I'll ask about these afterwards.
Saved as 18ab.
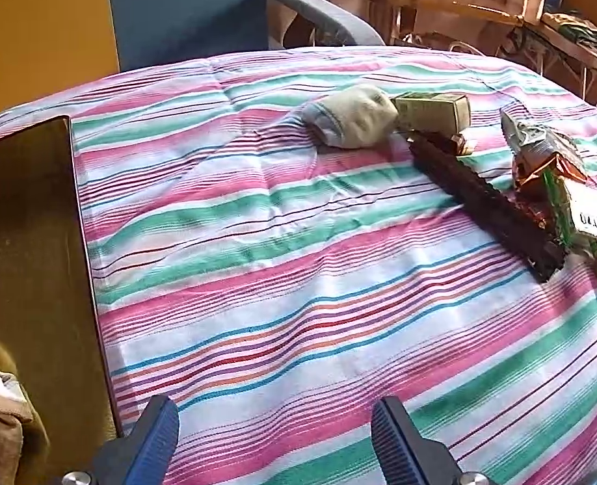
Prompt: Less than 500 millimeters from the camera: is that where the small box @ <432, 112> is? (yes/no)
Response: Yes

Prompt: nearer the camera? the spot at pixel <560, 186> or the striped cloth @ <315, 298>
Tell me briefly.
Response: The striped cloth @ <315, 298> is closer.

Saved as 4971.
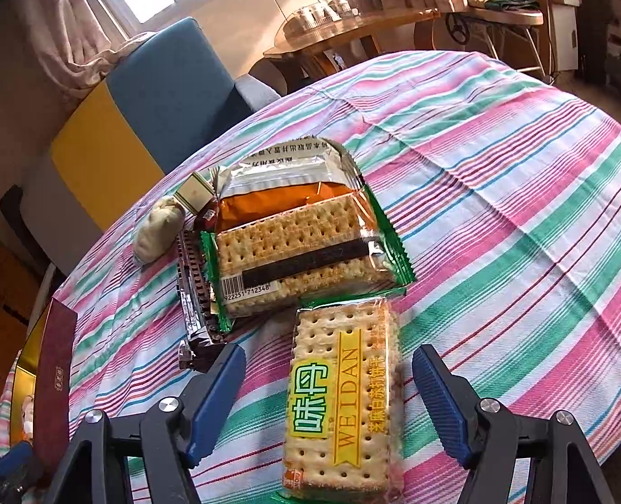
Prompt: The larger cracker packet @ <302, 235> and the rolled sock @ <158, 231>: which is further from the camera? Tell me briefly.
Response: The rolled sock is deeper.

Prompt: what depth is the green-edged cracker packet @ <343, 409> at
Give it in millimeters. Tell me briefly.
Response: Estimated at 99 millimeters.

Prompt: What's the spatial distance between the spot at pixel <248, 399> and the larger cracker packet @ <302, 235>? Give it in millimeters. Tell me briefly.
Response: It's about 96 millimeters.

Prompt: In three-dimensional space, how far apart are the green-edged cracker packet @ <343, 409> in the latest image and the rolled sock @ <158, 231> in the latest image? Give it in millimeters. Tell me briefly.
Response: I get 256 millimeters.

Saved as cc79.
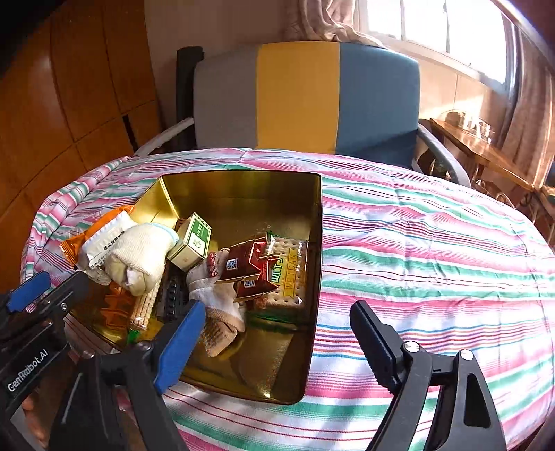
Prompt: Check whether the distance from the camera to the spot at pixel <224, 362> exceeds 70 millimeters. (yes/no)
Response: Yes

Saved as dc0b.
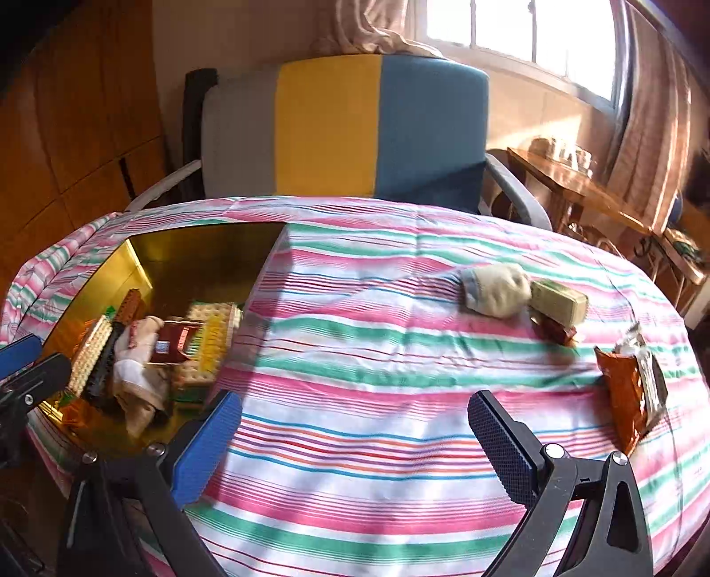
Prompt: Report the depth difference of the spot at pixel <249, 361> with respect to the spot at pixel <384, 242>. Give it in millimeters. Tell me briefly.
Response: My estimate is -144 millimeters.

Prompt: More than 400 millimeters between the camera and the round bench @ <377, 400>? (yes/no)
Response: No

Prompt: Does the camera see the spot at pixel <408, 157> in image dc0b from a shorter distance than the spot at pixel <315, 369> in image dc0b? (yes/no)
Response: No

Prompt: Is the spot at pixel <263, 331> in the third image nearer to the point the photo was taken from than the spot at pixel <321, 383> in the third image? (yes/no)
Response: No

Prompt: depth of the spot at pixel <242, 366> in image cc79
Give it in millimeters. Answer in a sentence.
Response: The camera is 171 millimeters from the spot at pixel <242, 366> in image cc79.

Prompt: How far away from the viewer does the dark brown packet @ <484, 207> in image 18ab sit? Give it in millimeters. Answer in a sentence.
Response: The dark brown packet @ <484, 207> in image 18ab sits about 277 millimeters away.

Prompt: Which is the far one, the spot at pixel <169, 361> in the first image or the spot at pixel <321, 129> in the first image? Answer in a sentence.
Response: The farther one is the spot at pixel <321, 129> in the first image.

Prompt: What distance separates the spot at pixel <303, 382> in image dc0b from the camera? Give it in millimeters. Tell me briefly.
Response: 209 millimeters from the camera.

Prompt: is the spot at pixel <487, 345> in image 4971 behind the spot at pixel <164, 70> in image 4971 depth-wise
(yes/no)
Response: No

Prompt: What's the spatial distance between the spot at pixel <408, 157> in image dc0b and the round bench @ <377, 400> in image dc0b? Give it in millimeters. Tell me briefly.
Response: approx 854 millimeters

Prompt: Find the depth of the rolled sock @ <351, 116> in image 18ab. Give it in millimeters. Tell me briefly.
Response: Looks like 314 millimeters.

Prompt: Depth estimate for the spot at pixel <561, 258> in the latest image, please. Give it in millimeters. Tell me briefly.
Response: Depth: 333 millimeters.

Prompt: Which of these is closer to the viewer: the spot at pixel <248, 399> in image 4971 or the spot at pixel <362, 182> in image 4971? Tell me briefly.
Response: The spot at pixel <248, 399> in image 4971 is closest.

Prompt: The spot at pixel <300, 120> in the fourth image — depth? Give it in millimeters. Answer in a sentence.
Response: The spot at pixel <300, 120> in the fourth image sits about 779 millimeters away.

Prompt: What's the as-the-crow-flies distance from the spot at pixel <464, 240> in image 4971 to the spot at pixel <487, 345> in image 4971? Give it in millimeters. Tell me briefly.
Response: Best guess: 62 millimeters.

